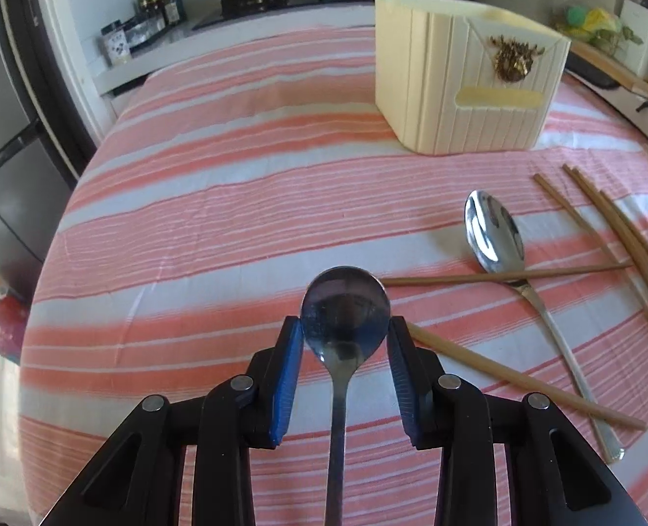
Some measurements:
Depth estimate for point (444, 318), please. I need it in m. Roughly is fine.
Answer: 0.16
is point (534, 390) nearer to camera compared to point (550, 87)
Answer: Yes
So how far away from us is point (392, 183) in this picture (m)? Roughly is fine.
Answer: 0.22
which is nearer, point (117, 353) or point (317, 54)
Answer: point (117, 353)
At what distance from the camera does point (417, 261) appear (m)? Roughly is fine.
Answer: 0.18
